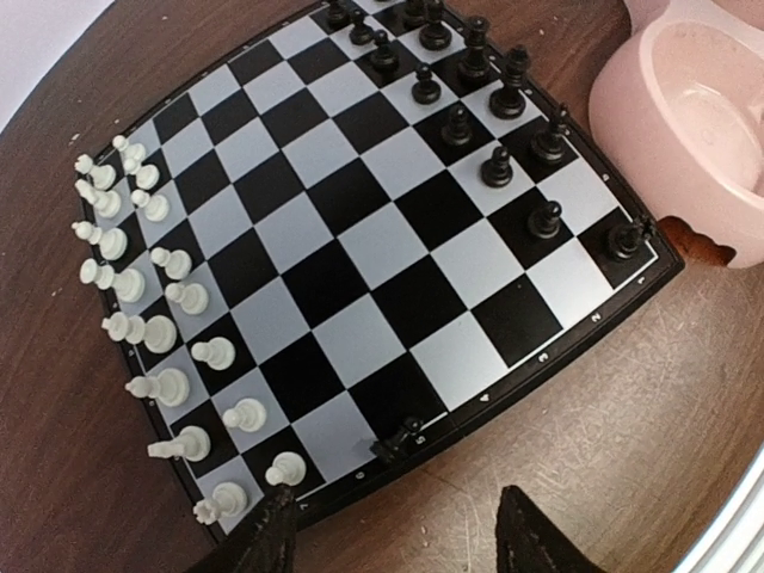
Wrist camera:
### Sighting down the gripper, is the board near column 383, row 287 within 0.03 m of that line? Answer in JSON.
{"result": true}

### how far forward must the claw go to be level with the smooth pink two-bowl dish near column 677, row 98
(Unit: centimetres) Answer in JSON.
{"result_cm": 16.5}

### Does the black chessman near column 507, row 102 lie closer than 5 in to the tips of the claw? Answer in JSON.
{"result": false}

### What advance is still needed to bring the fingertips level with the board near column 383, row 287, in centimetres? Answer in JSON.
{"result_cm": 10.4}

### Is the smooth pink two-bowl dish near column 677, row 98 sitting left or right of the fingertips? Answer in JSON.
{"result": "right"}

